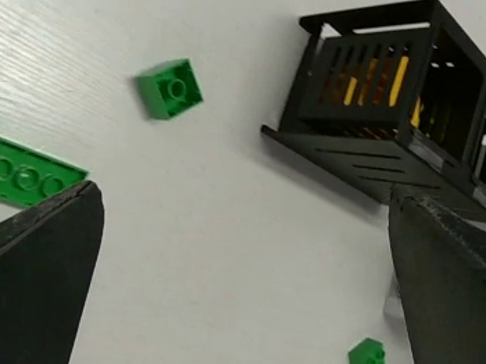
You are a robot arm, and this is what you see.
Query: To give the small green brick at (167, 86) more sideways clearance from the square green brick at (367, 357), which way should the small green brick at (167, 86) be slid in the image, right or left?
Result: Left.
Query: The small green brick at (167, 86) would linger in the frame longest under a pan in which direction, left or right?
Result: Left.
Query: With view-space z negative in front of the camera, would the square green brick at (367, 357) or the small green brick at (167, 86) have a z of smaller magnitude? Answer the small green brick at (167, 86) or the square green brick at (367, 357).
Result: The small green brick.
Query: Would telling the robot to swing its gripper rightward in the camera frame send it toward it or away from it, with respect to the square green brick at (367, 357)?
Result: Toward it.
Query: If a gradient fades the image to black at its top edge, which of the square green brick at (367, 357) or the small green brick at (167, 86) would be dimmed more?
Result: The small green brick.
